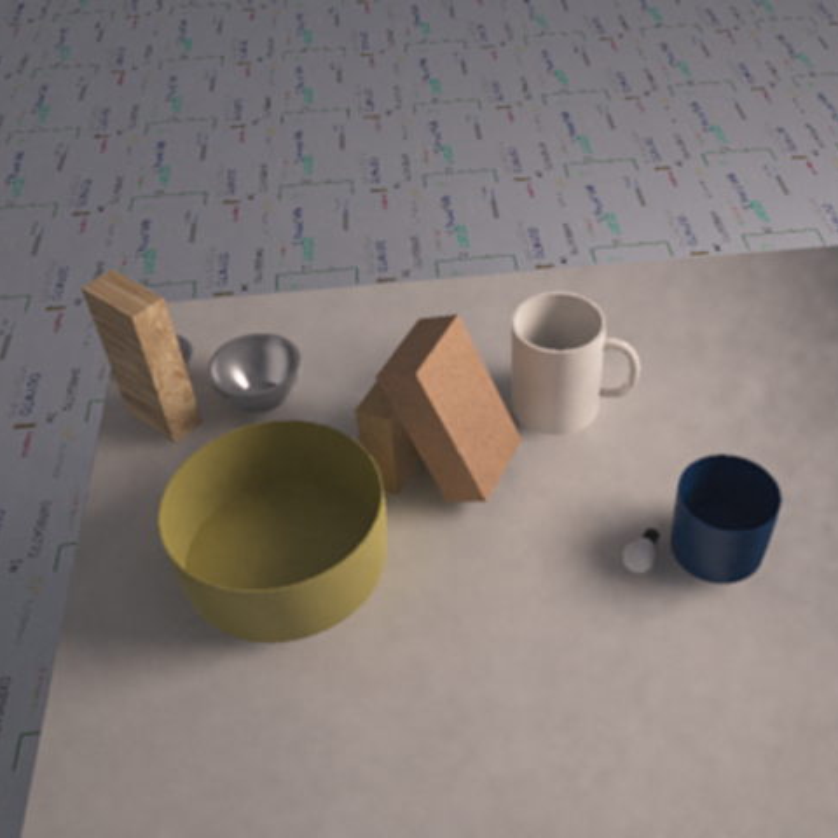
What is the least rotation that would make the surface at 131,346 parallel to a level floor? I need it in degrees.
90°
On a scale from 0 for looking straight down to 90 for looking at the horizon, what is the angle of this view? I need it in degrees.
44°
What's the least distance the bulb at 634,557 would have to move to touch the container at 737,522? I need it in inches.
0.4 inches
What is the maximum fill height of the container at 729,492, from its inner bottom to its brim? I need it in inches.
2.7 inches
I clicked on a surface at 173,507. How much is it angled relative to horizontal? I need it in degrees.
89°
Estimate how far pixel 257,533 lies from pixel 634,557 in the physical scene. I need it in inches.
13.5 inches
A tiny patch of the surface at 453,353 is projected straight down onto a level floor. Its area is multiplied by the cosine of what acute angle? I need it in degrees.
66°
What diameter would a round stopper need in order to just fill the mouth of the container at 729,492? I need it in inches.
3.4 inches
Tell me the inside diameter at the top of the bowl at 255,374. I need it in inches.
3.3 inches
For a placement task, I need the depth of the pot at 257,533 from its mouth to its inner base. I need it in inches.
3.0 inches
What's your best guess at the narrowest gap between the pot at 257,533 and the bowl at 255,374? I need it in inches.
2.7 inches
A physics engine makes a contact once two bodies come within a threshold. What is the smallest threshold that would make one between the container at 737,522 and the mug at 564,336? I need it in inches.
5.1 inches
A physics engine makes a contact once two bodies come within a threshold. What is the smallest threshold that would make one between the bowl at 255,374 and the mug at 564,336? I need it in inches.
8.4 inches
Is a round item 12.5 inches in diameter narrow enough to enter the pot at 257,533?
no
